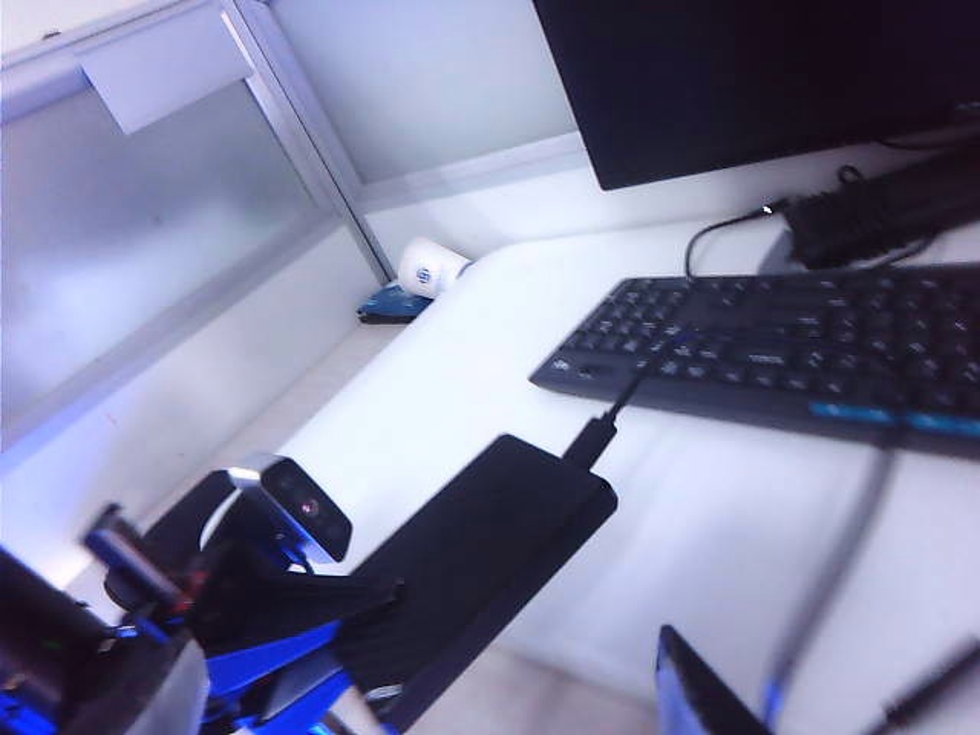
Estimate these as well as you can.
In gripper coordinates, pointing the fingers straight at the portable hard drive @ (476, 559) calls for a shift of 0.1 in to the left and 5.1 in down.
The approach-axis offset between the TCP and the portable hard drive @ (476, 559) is 5.2 in.
